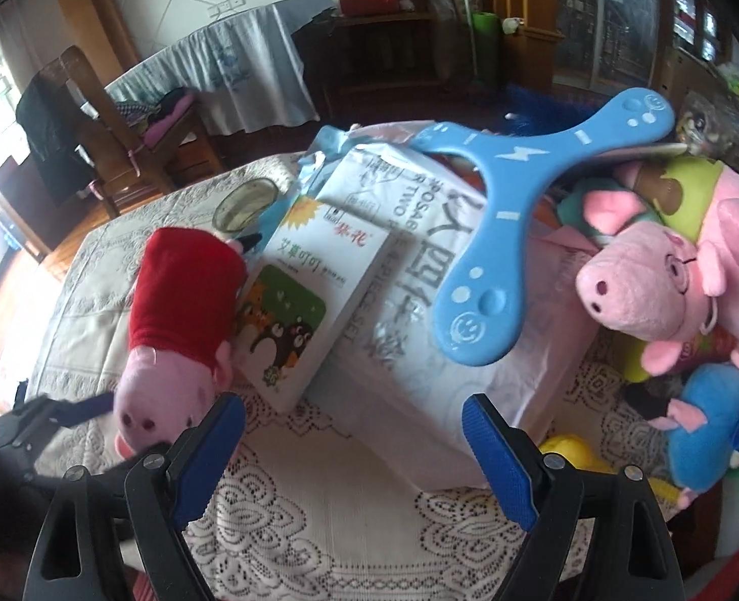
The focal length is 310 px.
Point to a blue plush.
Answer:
[704, 430]

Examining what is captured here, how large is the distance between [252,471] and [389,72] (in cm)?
208.3

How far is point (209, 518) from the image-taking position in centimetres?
18.5

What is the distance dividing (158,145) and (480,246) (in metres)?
1.186

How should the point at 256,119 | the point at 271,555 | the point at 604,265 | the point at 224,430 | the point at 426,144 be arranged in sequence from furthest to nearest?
the point at 256,119, the point at 426,144, the point at 271,555, the point at 604,265, the point at 224,430

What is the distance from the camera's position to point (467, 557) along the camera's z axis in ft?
0.509

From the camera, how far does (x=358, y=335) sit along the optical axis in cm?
22.9

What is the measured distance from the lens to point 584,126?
162 mm

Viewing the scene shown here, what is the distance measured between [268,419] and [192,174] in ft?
5.243

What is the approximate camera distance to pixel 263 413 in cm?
23.5

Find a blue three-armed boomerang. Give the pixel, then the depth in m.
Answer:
(507,177), 0.191 m

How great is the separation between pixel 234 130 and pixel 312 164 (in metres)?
1.160

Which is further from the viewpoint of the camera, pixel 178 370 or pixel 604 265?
pixel 178 370

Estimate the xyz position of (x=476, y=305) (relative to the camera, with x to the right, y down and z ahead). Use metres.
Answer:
(0.058, 0.002, 0.162)

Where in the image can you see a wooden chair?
[107, 117]

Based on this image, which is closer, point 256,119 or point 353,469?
point 353,469

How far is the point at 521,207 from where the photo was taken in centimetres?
17.9

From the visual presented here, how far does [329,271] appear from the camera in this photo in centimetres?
23.0

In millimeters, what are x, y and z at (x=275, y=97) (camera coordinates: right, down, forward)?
(-358, -803, 998)

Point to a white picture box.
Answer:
[305, 309]

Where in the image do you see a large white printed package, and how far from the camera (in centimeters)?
[426, 289], 21.2 centimeters

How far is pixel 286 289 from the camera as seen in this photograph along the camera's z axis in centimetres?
24.3

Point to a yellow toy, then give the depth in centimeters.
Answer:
(570, 451), 15.1 centimeters
